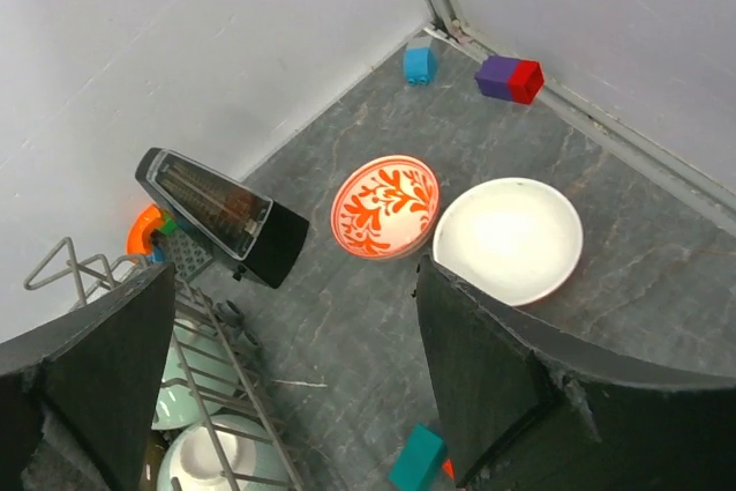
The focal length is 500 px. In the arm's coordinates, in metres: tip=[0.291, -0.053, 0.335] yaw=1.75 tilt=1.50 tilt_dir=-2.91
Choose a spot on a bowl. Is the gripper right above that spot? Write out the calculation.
Bowl: pixel (509, 230)
Going straight down, the gripper lands at: (529, 443)
Offset right in the image ≈ 0.030 m (measured parallel to the ground, though from here the point appears left of the landing spot)
Offset up in the image ≈ 0.161 m
Image right, in the arm's axes = (cos(yaw), sin(yaw)) = (cos(1.75), sin(1.75)) = (-0.178, 0.984)
Image up, in the arm's axes = (-sin(yaw), cos(yaw)) = (-0.984, -0.178)
Move = offset right * image right + offset up * image up = 0.030 * (-0.178, 0.984) + 0.161 * (-0.984, -0.178) = (-0.164, 0.001) m
Goal = tip + move = (0.291, -0.053) + (-0.164, 0.001) = (0.127, -0.052) m
Length of the move = sqrt((-0.164)^2 + 0.001^2) = 0.164 m
Lined up (within 0.02 m)? 0.164 >= 0.02, so no
